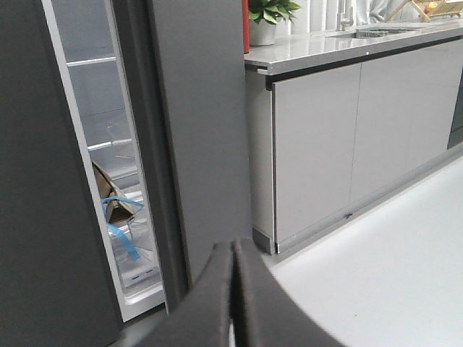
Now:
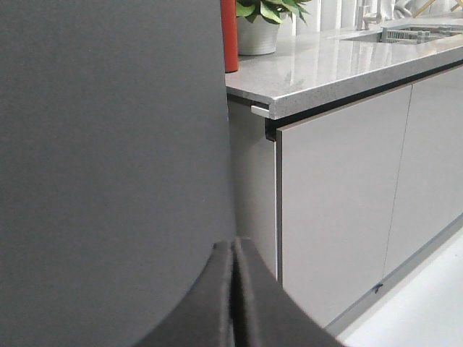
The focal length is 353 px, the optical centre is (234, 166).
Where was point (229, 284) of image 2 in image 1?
on the gripper
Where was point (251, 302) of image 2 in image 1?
on the gripper
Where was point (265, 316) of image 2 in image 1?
on the gripper
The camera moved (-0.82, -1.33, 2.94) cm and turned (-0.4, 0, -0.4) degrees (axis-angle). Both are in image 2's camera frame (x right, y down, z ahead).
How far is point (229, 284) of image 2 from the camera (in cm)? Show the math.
Match in image 1: it moves with the camera, so can't triangulate
Estimated depth ≈ 8.6 cm
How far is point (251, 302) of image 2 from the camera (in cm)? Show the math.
Match in image 1: it moves with the camera, so can't triangulate
Estimated depth ≈ 7.8 cm
